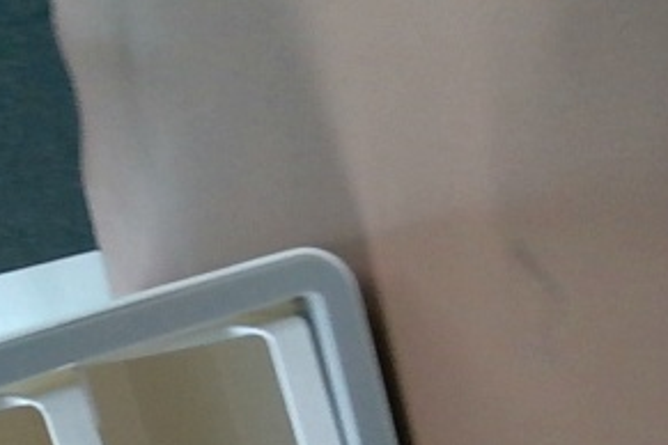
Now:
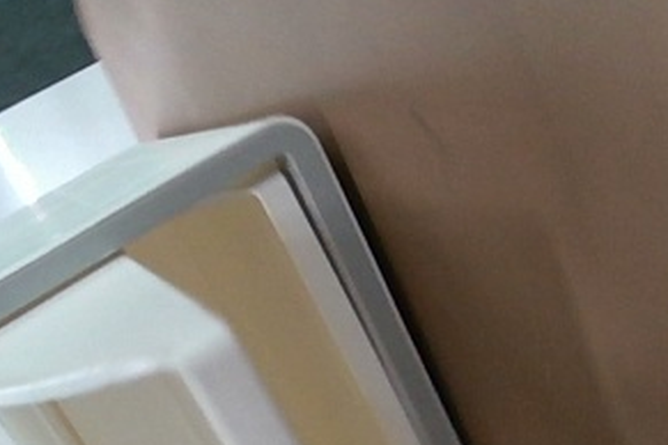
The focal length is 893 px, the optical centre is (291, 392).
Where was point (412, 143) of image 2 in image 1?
[498, 287]
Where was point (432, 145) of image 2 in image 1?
[532, 289]
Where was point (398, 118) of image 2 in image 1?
[485, 254]
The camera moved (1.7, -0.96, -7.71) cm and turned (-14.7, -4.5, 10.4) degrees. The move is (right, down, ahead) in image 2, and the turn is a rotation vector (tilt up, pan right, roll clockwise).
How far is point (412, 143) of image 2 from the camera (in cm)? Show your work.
Match in image 1: (498, 287)
Lens distortion: small
Corrected for the turn = (498, 287) rotated by (14.7, 4.5, -10.4) degrees = (545, -9)
Parallax in y = -9 - 143 = -152 px
Pixels from centre = -9 - 392 = -401 px
Depth = (focal length * move down - pixels from centre * move ahead) / parallax = (893 * (-0.96) - (-401) * (-7.71)) / (-152) = (-857.28 - 3091.71) / (-152) = -3948.99 / (-152) = 26.0 cm
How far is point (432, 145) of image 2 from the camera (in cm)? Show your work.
Match in image 1: (532, 289)
Lens distortion: small
Corrected for the turn = (532, 289) rotated by (14.7, 4.5, -10.4) degrees = (583, -15)
Parallax in y = -15 - 145 = -160 px
Pixels from centre = -15 - 392 = -407 px
Depth = (focal length * move down - pixels from centre * move ahead) / parallax = (893 * (-0.96) - (-407) * (-7.71)) / (-160) = (-857.28 - 3137.97) / (-160) = -3995.25 / (-160) = 25.0 cm
